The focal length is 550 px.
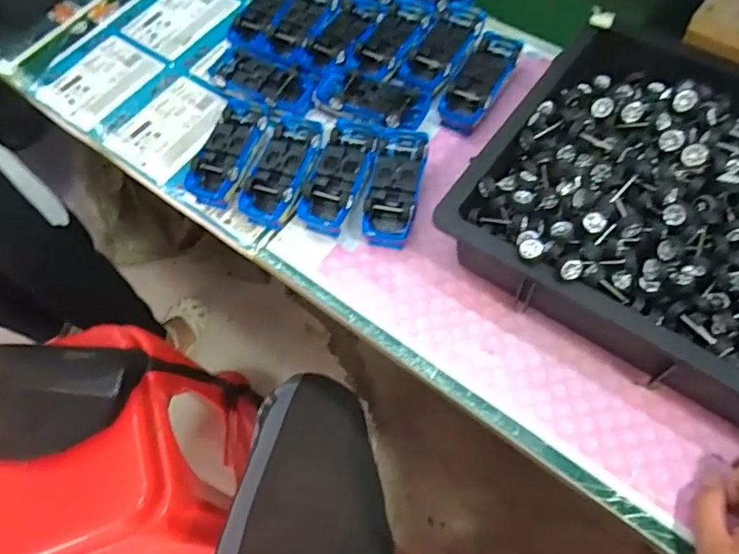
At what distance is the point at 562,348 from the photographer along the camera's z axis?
51.5 centimetres

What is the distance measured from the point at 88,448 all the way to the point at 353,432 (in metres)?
0.337

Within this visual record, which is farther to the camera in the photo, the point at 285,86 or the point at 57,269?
the point at 57,269

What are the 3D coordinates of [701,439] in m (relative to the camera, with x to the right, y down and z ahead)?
(0.281, 0.138, 0.468)

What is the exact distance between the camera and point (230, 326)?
4.492 ft

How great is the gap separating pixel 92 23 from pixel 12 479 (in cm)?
64.5

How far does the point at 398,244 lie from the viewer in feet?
1.864

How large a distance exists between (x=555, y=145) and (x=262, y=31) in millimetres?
427

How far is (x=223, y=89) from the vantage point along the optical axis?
68.6cm

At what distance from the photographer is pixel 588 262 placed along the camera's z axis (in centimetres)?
44.7

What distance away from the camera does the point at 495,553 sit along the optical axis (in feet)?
3.559

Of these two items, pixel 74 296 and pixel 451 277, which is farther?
pixel 74 296

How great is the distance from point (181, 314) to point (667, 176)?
114.3 cm

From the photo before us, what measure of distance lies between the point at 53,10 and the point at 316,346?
845 mm

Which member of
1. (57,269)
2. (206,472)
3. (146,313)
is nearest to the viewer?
(57,269)

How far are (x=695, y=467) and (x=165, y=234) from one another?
1035mm

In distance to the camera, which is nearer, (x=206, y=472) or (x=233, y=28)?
(x=233, y=28)

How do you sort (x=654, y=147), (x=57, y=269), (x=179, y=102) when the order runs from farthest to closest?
(x=57, y=269) → (x=179, y=102) → (x=654, y=147)

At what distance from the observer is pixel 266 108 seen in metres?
0.659

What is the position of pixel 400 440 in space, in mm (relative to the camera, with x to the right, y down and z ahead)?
(65, 348, 1177)

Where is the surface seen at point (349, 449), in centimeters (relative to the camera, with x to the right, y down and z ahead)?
(-2.4, 20.7, 66.5)

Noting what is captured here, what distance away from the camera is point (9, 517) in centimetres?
67.1

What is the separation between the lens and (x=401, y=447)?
1.171 meters
